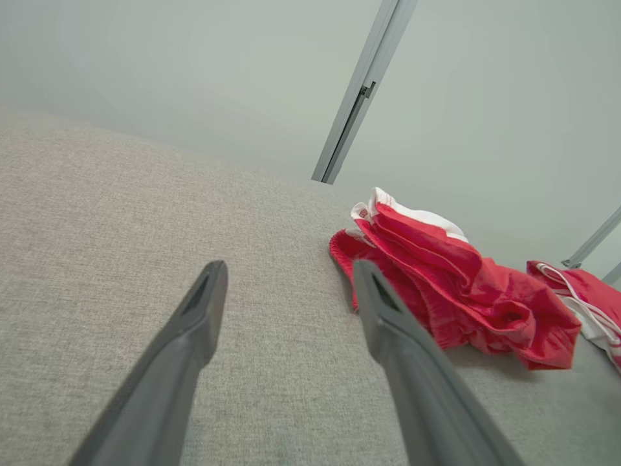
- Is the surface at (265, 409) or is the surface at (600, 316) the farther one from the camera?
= surface at (600, 316)
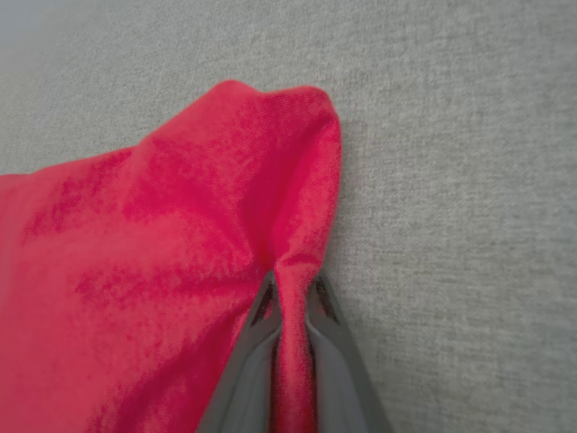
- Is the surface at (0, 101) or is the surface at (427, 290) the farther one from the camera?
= surface at (0, 101)
